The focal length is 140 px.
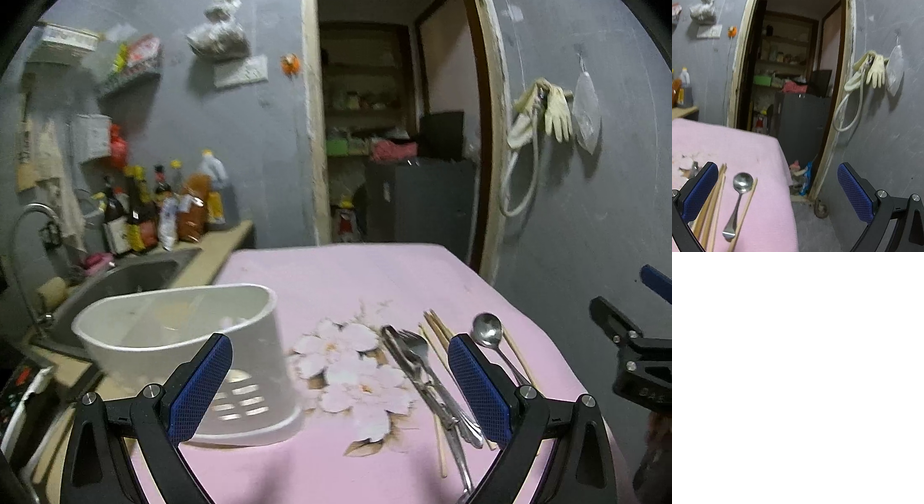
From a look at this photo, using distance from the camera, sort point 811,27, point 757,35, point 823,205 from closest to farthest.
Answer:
point 823,205 < point 757,35 < point 811,27

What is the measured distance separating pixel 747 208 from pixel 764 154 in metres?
0.208

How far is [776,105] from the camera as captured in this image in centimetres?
146.3

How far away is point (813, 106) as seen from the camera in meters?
1.282

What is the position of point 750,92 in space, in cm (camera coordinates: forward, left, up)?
(169.9, 59.6, 43.5)

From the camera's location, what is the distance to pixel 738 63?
0.733 metres

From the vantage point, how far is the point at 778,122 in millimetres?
1288

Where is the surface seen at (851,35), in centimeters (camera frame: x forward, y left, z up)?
(80.3, -40.4, 61.9)

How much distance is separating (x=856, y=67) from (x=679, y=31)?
121.1 centimetres

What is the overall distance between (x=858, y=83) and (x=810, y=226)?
1055mm

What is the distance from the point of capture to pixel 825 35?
1638 millimetres

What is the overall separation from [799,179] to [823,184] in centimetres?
25.9

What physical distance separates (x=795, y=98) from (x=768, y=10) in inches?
64.07

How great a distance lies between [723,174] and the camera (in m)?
0.267

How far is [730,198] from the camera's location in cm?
21.4

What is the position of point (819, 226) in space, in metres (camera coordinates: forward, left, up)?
(0.895, -0.200, -0.780)

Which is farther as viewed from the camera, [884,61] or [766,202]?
[884,61]

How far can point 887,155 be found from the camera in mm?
608

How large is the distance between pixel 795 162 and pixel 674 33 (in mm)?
1540

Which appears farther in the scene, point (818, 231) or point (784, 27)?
point (784, 27)

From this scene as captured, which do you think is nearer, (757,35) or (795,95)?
(795,95)

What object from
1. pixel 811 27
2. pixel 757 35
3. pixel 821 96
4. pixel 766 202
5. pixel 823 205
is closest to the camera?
pixel 766 202

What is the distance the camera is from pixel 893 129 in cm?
60.1
